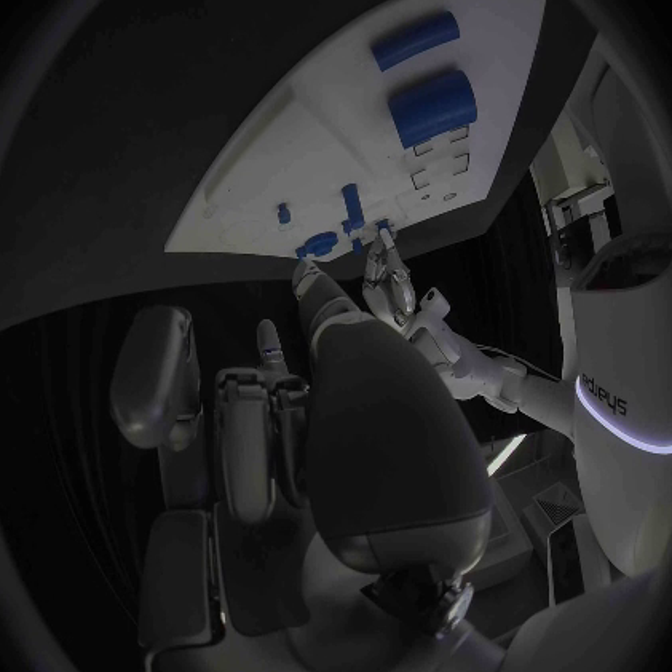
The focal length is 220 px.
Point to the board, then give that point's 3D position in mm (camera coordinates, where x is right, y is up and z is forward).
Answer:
(265, 160), at (-53, 111, 142)

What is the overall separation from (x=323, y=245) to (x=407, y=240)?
28.9 centimetres

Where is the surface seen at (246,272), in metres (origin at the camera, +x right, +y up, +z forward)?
(-0.190, 0.112, 0.429)

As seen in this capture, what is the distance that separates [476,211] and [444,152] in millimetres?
332

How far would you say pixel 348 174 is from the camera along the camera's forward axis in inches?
7.67

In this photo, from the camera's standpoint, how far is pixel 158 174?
0.121 metres

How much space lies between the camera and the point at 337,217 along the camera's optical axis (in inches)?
12.53

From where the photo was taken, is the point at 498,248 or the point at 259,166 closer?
the point at 259,166

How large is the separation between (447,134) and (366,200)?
0.142 metres

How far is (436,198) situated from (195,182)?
0.331 metres

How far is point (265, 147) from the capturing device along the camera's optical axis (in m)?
0.129

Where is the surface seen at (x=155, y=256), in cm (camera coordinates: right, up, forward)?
(-24.2, 9.1, 22.1)

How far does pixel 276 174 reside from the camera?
163mm

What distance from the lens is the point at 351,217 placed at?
217 millimetres

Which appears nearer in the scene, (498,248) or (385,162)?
(385,162)

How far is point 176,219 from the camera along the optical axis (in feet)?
0.602

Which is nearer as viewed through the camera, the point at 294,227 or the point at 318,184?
the point at 318,184

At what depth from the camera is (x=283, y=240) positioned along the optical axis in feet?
1.098
